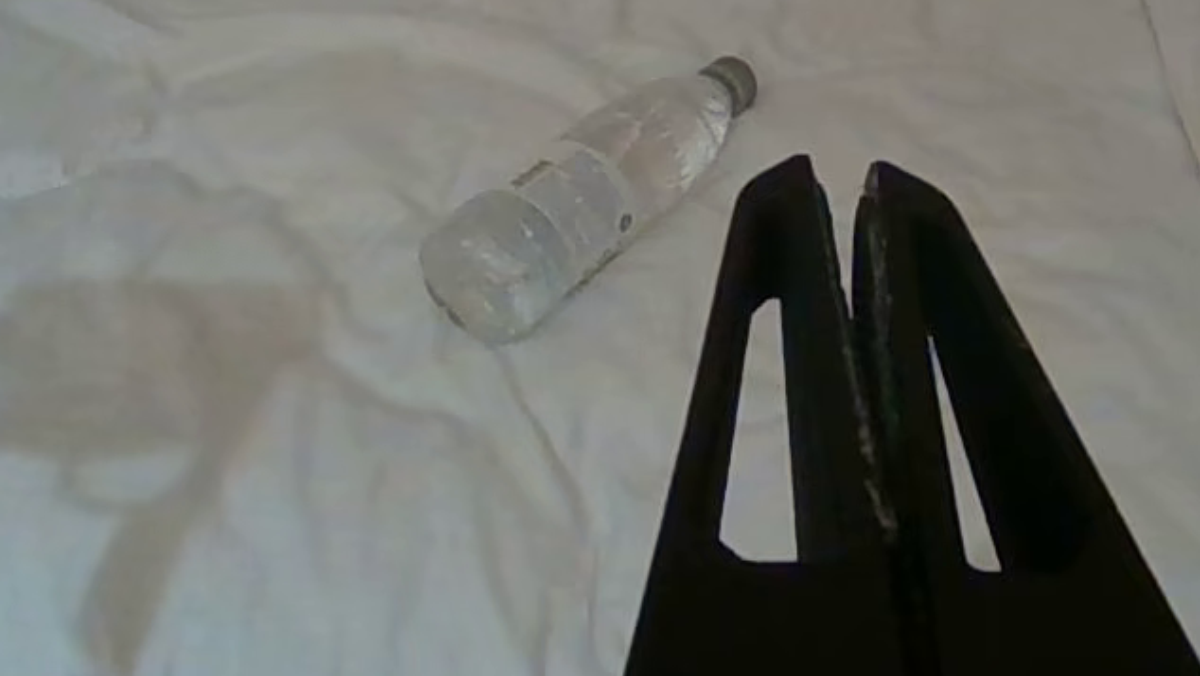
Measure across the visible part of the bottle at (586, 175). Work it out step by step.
Actual span ≈ 5.9 cm
Edges: (557, 143), (637, 233)
Apparent span = √((637 − 557)² + (233 − 143)²) = 120 px
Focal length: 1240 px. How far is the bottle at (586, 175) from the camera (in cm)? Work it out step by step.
Depth = focal length × actual span / apparent span = 1240 × 5.9 / 120 = 61.0 cm
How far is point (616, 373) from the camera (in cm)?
55.7
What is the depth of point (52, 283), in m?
0.59
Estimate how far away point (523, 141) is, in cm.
66.7
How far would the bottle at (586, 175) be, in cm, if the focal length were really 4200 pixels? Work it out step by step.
Depth = focal length × actual span / apparent span = 4200 × 5.9 / 120 = 206.5 cm
